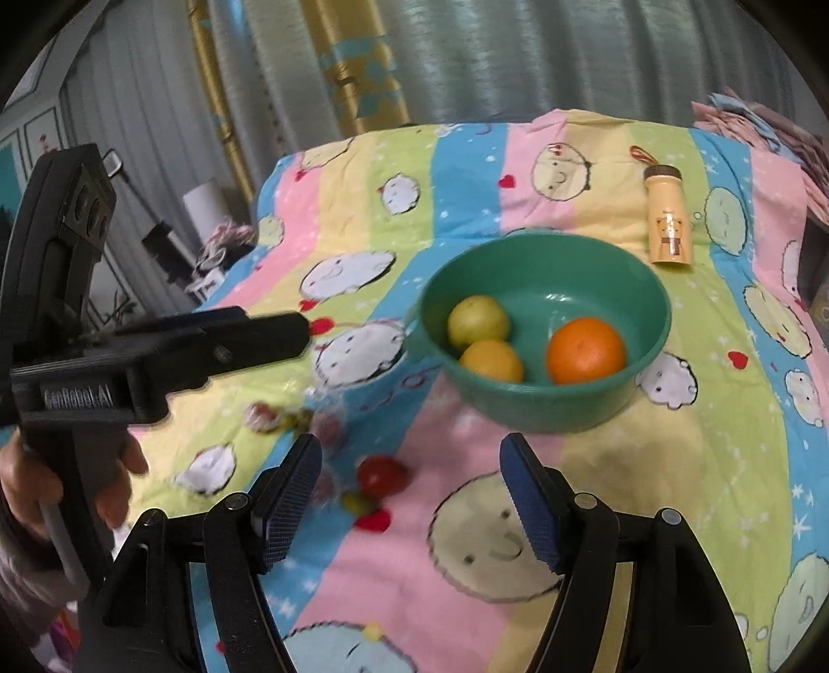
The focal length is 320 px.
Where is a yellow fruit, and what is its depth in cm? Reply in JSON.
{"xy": [490, 358], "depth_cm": 23.3}
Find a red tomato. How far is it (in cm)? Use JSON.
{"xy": [381, 475], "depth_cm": 20.9}
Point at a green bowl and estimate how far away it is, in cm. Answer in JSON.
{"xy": [548, 281], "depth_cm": 31.0}
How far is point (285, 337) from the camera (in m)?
0.112
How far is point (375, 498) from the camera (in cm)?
21.5
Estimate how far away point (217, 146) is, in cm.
94.0
